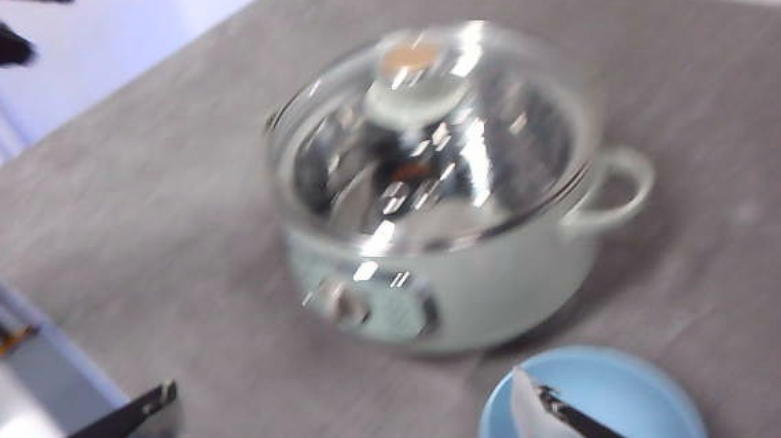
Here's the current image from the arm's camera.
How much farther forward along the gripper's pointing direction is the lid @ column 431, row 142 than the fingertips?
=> Approx. 419 mm.
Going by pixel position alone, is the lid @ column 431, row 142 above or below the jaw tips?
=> In the photo, the lid @ column 431, row 142 is above the jaw tips.
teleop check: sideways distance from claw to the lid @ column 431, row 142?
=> My estimate is 68 mm to the right.
